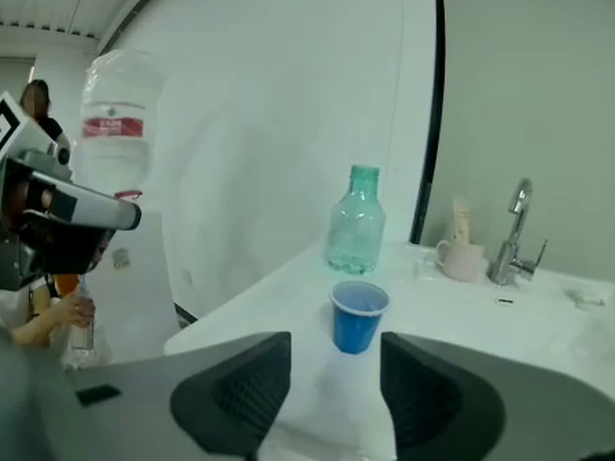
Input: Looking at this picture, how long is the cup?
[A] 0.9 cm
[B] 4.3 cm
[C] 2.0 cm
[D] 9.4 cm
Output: D
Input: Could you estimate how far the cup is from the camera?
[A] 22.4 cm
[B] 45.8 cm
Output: A
